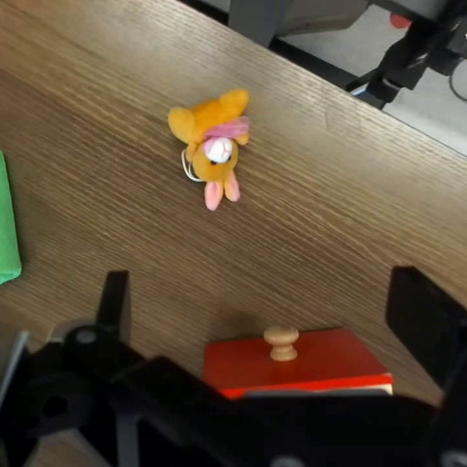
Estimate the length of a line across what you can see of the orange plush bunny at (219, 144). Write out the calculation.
Physical span ≈ 7.7 cm
Opposite edges: (206, 101), (237, 199)
Apparent span = √((237 − 206)² + (199 − 101)²) = 103 px
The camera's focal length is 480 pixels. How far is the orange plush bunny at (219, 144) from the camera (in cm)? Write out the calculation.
Distance from the camera = focal length × physical span ÷ apparent span = 480 × 7.7 ÷ 103 = 35.9 cm
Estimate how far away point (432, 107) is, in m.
1.183
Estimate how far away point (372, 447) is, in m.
0.083
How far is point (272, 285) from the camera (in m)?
0.378
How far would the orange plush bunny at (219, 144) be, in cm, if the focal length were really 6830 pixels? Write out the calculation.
Distance from the camera = focal length × physical span ÷ apparent span = 6830 × 7.7 ÷ 103 = 510.6 cm
